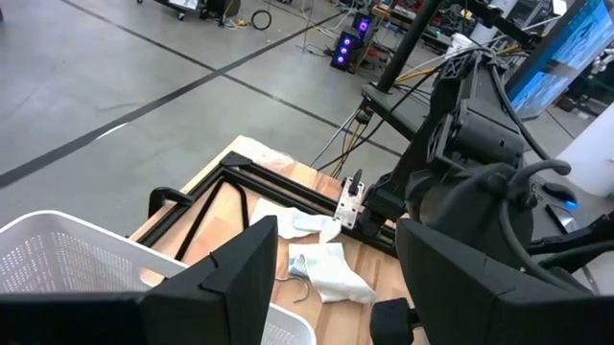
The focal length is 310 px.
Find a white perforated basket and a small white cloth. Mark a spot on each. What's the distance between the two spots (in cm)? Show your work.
White perforated basket: at (62, 255), depth ≈ 38.7 cm
Small white cloth: at (317, 260), depth ≈ 62.9 cm
Offset across the image ≈ 33.4 cm
Depth offset = 62.9 − 38.7 = 24.2 cm
Total distance = √(offset across the image² + depth offset²) = √(33.4² + 24.2²) = 41.2 cm
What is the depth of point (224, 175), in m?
0.739
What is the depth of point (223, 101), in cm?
263.7
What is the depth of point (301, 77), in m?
3.480
